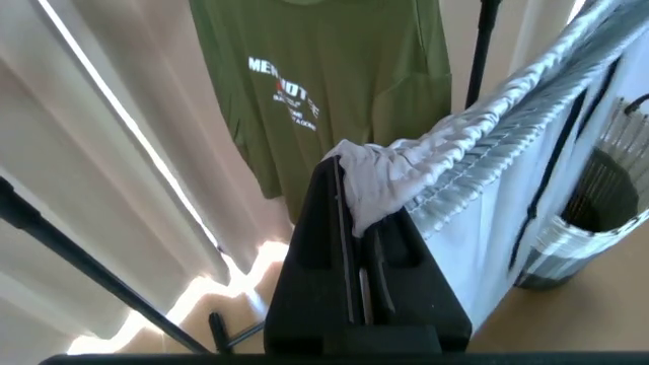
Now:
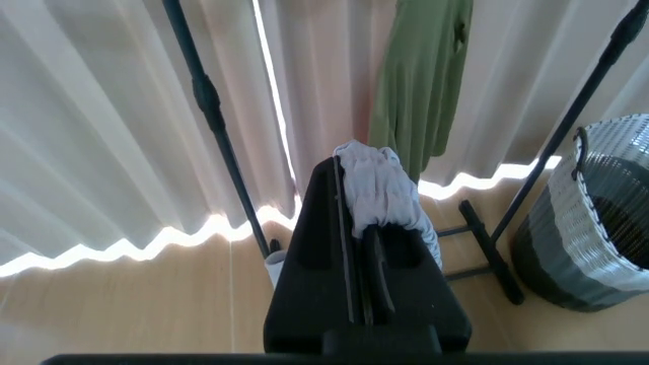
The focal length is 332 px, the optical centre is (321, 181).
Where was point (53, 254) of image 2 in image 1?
out of view
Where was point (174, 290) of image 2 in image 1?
out of view
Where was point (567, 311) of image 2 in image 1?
[539, 293]
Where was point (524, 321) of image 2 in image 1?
[503, 318]
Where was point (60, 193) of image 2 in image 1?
out of view
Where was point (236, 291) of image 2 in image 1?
out of view
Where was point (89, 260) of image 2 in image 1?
out of view
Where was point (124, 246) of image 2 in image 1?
out of view
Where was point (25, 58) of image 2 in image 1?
out of view
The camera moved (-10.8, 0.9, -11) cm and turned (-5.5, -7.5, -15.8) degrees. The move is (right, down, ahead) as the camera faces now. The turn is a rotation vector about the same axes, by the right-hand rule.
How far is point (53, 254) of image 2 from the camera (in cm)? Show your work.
In image 1: out of view, so can't triangulate
Estimated depth ~ 108.8 cm
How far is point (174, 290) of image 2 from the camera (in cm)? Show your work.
In image 1: out of view, so can't triangulate
Estimated depth ~ 107.4 cm
